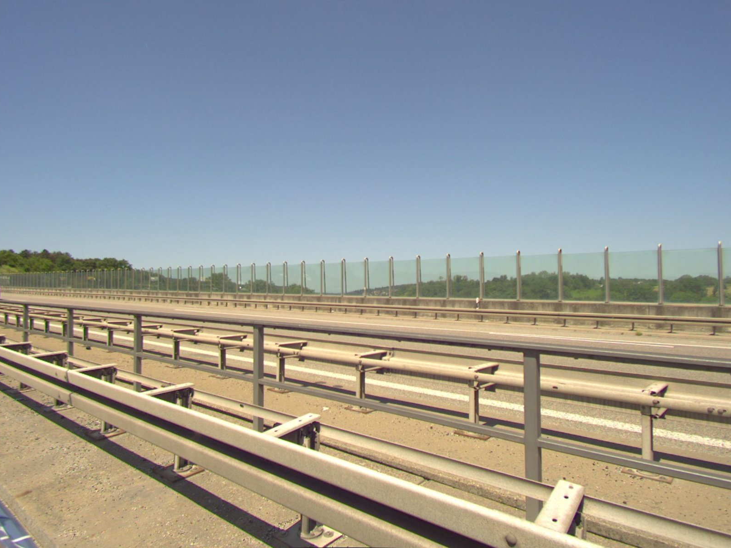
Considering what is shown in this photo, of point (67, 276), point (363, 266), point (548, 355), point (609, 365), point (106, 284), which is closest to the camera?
point (609, 365)

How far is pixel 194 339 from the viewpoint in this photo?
6897mm

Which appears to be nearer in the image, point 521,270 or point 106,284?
point 521,270

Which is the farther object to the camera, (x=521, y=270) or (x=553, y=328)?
(x=521, y=270)

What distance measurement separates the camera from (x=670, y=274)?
19.6 m

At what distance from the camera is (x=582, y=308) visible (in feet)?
70.7

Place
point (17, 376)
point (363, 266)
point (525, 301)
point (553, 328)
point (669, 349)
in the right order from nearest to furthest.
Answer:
point (17, 376)
point (669, 349)
point (553, 328)
point (525, 301)
point (363, 266)

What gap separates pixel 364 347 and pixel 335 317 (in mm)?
16652

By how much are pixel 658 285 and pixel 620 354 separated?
9595 mm

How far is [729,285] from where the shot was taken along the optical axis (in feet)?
60.3

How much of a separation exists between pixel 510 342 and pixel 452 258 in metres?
11.8

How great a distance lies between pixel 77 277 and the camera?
6220 cm

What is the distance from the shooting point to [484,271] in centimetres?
2463

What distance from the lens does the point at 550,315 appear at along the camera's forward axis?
21.2 meters

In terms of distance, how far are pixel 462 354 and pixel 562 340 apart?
253 inches

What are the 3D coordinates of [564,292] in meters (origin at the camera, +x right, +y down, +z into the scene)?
(9.47, 0.85, 22.14)

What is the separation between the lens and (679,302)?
765 inches

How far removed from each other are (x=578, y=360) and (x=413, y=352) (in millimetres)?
3807

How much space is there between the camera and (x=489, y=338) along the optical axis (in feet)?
53.4

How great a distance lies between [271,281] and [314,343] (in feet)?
76.4

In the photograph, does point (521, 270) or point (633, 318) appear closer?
point (633, 318)

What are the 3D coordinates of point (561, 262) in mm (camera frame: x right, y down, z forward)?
(9441, -548, 22504)

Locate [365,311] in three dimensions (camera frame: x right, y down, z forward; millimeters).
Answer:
(-20, 2235, 28032)
